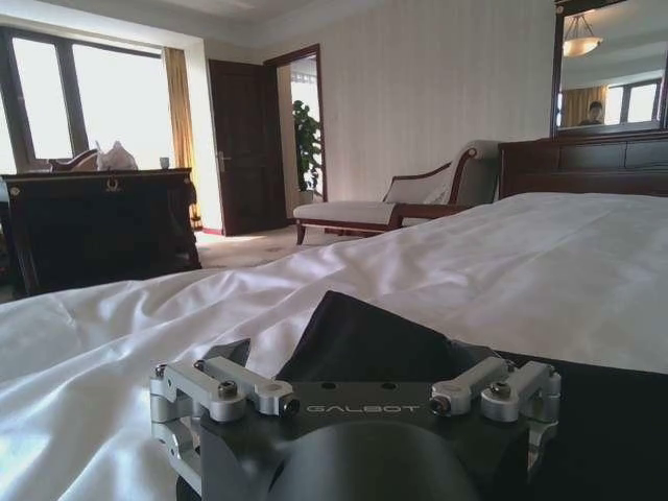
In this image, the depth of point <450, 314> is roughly 38.3 cm.
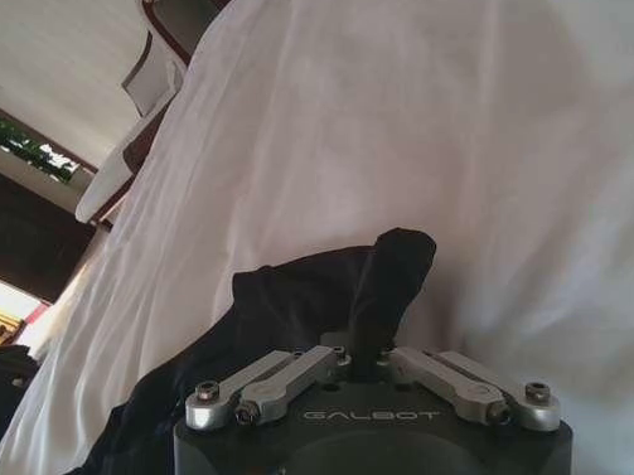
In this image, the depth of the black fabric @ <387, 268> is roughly 20.5 cm.
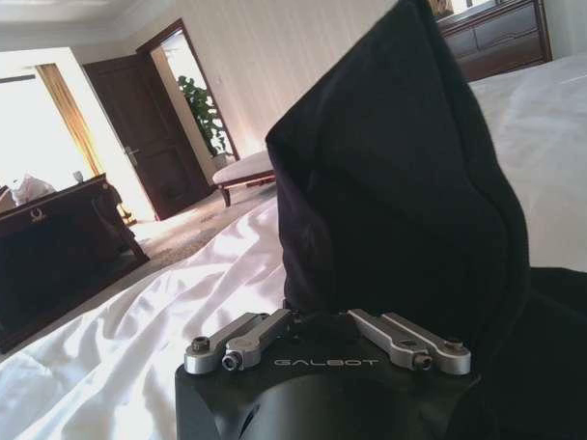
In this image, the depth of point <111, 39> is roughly 458.2 cm.
